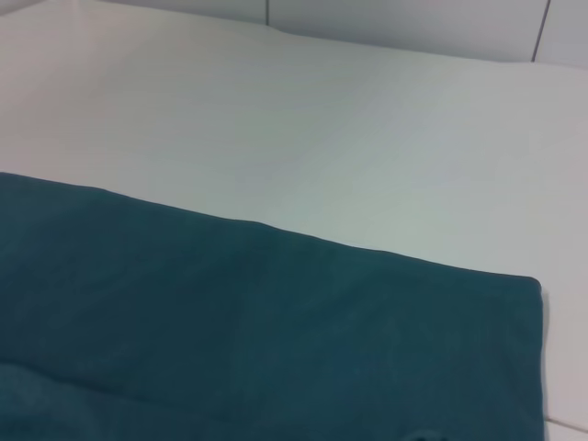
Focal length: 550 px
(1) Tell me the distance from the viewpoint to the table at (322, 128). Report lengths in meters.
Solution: Roughly 0.570 m.
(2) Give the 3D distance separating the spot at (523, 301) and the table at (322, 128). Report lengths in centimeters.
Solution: Roughly 28.0 cm.
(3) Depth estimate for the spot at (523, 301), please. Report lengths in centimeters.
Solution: Roughly 36.6 cm.
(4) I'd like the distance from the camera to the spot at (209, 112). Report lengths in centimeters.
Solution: Roughly 59.1 cm.
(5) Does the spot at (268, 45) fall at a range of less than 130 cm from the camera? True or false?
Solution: True.
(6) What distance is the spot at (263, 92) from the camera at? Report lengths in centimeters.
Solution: Roughly 63.9 cm.
